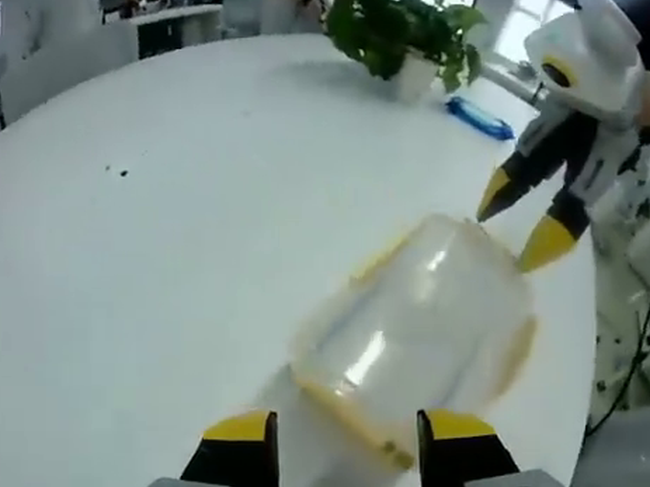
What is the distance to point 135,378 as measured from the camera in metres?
0.165

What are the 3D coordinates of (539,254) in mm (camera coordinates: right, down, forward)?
(140, 4, 159)

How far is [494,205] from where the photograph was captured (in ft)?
0.721

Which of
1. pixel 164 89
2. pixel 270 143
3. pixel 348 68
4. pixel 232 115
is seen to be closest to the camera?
pixel 270 143

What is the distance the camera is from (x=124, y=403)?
15.0cm

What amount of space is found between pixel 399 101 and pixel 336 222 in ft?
1.444

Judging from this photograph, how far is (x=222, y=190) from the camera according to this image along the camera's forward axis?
0.302 meters

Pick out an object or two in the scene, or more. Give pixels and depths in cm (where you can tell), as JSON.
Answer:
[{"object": "potted plant", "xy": [400, 23], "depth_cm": 43.6}, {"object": "white table", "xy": [142, 287], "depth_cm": 21.3}, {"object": "clear container", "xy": [416, 330]}]

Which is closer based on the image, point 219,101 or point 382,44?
point 219,101

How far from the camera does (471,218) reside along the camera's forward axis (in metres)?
0.354

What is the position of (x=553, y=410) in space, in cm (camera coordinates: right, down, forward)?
(22.3, 15.9, 19.2)

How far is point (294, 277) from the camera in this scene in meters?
0.247

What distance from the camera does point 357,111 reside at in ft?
1.635

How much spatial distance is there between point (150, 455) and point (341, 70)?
31.92 inches

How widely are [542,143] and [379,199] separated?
0.192m

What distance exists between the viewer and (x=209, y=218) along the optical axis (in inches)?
10.74

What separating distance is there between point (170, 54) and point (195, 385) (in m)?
0.933

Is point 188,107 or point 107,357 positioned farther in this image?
point 188,107
